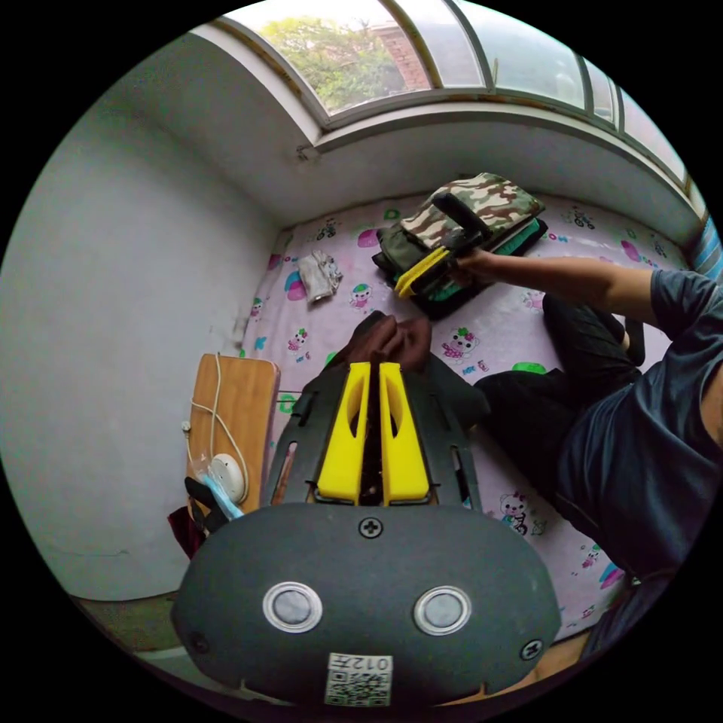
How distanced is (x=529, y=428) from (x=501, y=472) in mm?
273

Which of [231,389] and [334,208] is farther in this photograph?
[334,208]

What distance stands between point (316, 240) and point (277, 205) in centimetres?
49.2

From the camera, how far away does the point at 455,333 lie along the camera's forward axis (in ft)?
2.915

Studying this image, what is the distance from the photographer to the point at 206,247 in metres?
1.036

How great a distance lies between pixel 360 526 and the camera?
0.158ft

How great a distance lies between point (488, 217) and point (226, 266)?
1.573 metres

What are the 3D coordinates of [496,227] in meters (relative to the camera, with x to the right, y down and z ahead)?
(0.472, -0.499, 0.565)

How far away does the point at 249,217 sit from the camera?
1.277 m

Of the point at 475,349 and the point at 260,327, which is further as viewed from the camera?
the point at 260,327

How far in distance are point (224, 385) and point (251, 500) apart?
0.433m

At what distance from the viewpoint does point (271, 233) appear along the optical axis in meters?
1.521

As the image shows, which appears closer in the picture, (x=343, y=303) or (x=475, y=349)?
(x=475, y=349)

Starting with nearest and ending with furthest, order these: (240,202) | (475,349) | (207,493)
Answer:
(207,493) < (475,349) < (240,202)

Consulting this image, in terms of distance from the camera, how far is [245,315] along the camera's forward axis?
4.727ft

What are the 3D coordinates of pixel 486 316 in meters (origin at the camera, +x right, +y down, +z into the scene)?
(0.553, -0.230, 0.844)

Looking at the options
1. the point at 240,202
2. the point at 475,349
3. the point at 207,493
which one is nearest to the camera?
the point at 207,493

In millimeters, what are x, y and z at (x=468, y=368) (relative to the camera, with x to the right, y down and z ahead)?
(445, 3, 835)

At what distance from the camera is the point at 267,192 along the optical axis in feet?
3.869

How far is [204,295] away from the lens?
1106 millimetres

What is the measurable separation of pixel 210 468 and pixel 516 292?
4.797 feet

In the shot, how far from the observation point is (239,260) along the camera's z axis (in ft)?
4.271

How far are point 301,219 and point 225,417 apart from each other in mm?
1661
